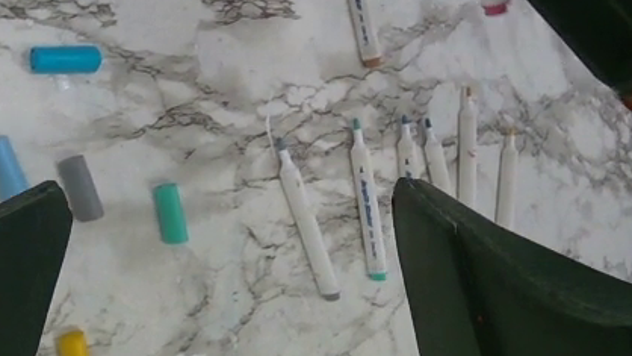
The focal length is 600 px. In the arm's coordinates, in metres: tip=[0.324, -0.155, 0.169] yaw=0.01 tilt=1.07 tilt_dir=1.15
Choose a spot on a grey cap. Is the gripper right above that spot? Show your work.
Grey cap: pixel (79, 185)
Going straight down, the gripper lands at: (34, 171)
Error right in the image ≈ 0.019 m
Error up in the image ≈ -0.006 m
Image right, in the arm's axes = (cos(yaw), sin(yaw)) = (cos(0.01), sin(0.01)) = (1.000, 0.010)
Image up, in the arm's axes = (-sin(yaw), cos(yaw)) = (-0.010, 1.000)
Move = error right * image right + error up * image up = 0.019 * (1.000, 0.010) + (-0.006) * (-0.010, 1.000) = (0.019, -0.006) m
New position = tip + move = (0.324, -0.155) + (0.019, -0.006) = (0.343, -0.161) m
Distance to move = sqrt(0.019^2 + (-0.006)^2) = 0.01992 m
Lined up (within 0.02 m)? 0.01992 < 0.02, so yes
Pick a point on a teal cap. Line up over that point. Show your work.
Teal cap: pixel (167, 197)
Going straight down, the gripper lands at: (34, 171)
Error right in the image ≈ 0.066 m
Error up in the image ≈ -0.015 m
Image right, in the arm's axes = (cos(yaw), sin(yaw)) = (cos(0.01), sin(0.01)) = (1.000, 0.010)
Image up, in the arm's axes = (-sin(yaw), cos(yaw)) = (-0.010, 1.000)
Move = error right * image right + error up * image up = 0.066 * (1.000, 0.010) + (-0.015) * (-0.010, 1.000) = (0.066, -0.014) m
New position = tip + move = (0.324, -0.155) + (0.066, -0.014) = (0.390, -0.169) m
Distance to move = sqrt(0.066^2 + (-0.014)^2) = 0.067 m
Lined up already (within 0.02 m)? 0.067 >= 0.02, so no
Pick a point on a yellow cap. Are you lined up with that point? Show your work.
Yellow cap: pixel (73, 346)
Going straight down, the gripper lands at: (34, 171)
Error right in the image ≈ 0.017 m
Error up in the image ≈ -0.081 m
Image right, in the arm's axes = (cos(yaw), sin(yaw)) = (cos(0.01), sin(0.01)) = (1.000, 0.010)
Image up, in the arm's axes = (-sin(yaw), cos(yaw)) = (-0.010, 1.000)
Move = error right * image right + error up * image up = 0.017 * (1.000, 0.010) + (-0.081) * (-0.010, 1.000) = (0.018, -0.081) m
New position = tip + move = (0.324, -0.155) + (0.018, -0.081) = (0.342, -0.236) m
Distance to move = sqrt(0.018^2 + (-0.081)^2) = 0.083 m
Lined up (within 0.02 m)? 0.083 >= 0.02, so no
